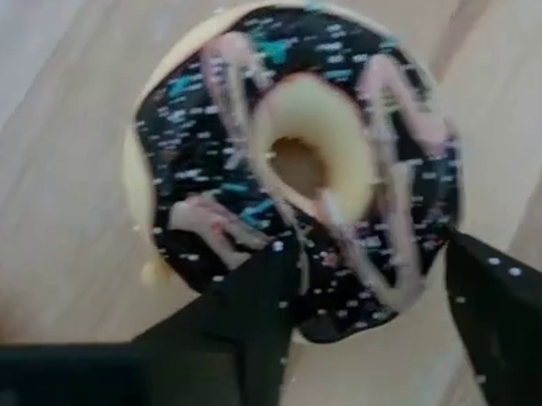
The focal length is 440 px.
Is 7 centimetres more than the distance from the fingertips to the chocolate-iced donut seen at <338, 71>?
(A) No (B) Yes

(B)

